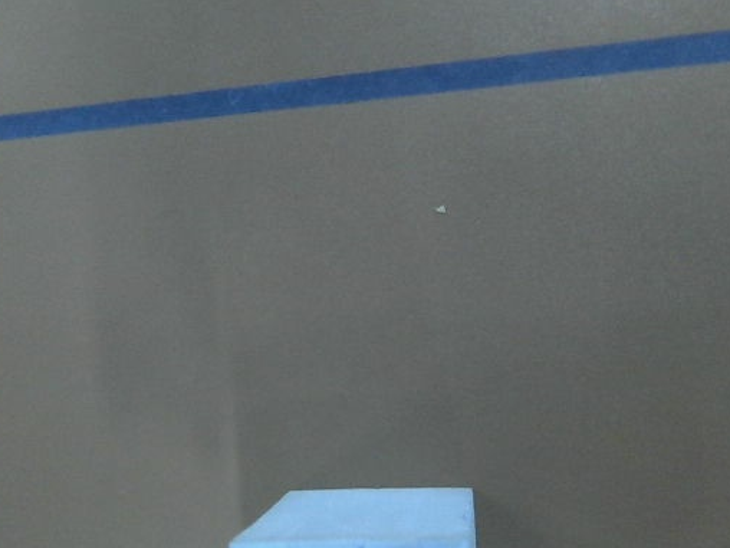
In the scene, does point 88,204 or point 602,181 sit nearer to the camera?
point 602,181

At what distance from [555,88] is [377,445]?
131 mm

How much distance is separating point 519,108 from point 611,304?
0.230 feet

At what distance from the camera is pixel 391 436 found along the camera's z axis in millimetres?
221

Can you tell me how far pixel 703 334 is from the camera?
0.679 feet

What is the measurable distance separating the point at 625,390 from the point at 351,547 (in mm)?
102

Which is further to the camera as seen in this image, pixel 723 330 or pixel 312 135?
pixel 312 135

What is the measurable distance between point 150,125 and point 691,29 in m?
0.187

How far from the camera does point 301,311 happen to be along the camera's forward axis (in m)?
0.229

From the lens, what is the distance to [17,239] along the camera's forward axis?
25.2 cm

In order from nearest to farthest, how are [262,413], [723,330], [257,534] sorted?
[257,534] < [723,330] < [262,413]

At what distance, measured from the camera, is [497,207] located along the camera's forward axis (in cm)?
22.0

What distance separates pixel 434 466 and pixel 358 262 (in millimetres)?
73

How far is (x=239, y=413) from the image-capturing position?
0.231m

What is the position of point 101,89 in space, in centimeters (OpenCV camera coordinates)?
(-9.9, -6.9, 25.0)

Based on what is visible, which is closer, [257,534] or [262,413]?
[257,534]

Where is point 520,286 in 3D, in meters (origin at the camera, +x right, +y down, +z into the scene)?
(0.051, 0.004, 0.217)

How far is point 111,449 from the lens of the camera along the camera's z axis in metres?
0.239

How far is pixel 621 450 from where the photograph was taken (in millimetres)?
208

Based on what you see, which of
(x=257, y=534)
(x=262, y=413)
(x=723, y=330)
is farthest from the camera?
(x=262, y=413)

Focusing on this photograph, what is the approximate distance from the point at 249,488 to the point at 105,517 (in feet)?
0.187

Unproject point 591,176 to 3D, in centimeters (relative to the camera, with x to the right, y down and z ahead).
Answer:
(7.3, -3.1, 21.6)

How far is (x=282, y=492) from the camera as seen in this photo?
22.6 cm
